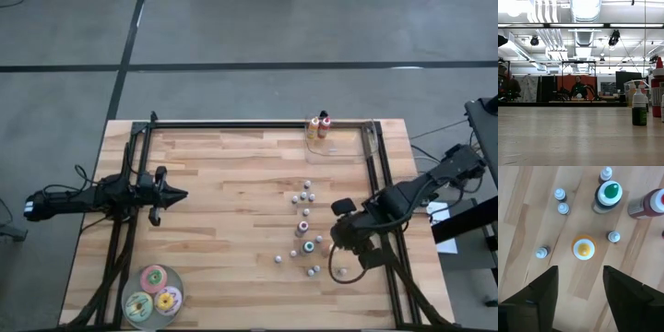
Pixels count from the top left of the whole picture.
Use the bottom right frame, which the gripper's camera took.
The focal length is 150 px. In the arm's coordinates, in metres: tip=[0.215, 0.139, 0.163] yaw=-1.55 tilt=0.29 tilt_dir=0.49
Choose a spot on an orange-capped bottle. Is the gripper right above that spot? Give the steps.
Orange-capped bottle: pixel (583, 248)
Spot straight below the gripper: (586, 257)
Gap right in the image ~ -0.004 m
Gap up in the image ~ 0.010 m
Image right, in the arm's axes = (cos(yaw), sin(yaw)) = (cos(-1.55), sin(-1.55)) = (0.021, -1.000)
Image up, in the arm's axes = (-sin(yaw), cos(yaw)) = (1.000, 0.021)
Move = gap right * image right + gap up * image up = -0.004 * (0.021, -1.000) + 0.010 * (1.000, 0.021) = (0.010, 0.004) m
Target = tip + move = (0.215, 0.139) + (0.010, 0.004) = (0.225, 0.143) m
Distance to move = sqrt(0.010**2 + 0.004**2) = 0.011 m
Lined up (within 0.02 m)? 0.011 < 0.02, so yes
